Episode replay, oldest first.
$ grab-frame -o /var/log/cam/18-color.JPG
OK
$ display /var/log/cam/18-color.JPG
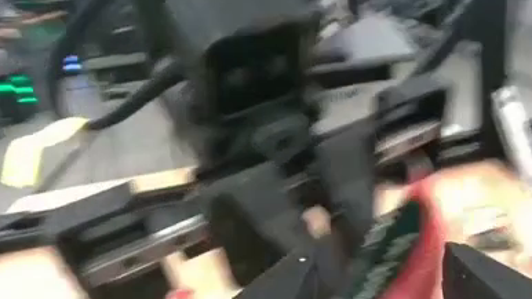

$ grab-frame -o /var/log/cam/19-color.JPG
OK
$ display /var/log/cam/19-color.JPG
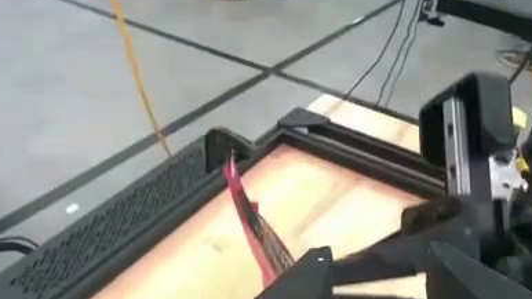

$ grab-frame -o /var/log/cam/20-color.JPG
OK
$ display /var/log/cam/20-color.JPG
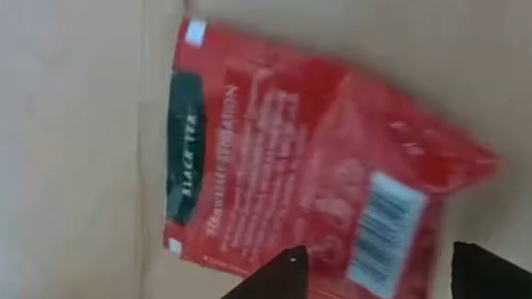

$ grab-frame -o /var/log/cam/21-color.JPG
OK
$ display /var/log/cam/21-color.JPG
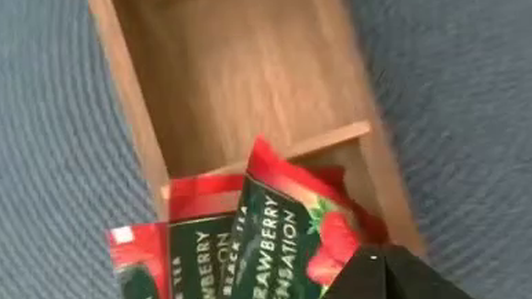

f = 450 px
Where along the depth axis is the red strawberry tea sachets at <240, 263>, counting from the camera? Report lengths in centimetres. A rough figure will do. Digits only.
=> 12
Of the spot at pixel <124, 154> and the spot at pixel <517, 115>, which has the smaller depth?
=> spot at pixel <517, 115>
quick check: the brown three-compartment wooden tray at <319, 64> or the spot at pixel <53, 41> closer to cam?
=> brown three-compartment wooden tray at <319, 64>
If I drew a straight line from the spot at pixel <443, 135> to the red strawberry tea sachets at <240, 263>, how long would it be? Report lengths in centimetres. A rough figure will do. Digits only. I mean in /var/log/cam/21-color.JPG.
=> 10
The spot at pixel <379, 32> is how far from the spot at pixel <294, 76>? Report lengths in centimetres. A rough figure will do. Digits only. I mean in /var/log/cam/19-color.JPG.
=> 108
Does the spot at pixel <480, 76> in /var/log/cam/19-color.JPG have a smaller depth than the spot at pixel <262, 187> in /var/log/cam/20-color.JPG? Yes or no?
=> No.
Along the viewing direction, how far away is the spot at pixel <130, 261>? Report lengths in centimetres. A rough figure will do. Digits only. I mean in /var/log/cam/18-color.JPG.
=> 18
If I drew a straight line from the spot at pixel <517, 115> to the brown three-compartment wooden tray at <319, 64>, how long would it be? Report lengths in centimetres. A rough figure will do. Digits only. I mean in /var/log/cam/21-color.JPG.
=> 8
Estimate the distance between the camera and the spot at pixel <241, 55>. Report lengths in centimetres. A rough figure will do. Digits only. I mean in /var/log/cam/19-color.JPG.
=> 299
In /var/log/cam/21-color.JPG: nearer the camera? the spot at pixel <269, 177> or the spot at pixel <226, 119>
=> spot at pixel <269, 177>
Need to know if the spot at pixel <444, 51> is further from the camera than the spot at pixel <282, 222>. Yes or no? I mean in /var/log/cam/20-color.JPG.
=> No.
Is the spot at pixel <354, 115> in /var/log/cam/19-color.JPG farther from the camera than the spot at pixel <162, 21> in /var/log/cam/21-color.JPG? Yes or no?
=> Yes.
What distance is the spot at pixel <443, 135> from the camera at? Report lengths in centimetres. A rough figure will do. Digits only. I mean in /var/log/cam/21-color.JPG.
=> 17
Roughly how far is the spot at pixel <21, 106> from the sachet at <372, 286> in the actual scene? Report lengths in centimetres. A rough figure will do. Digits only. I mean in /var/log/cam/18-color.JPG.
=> 506
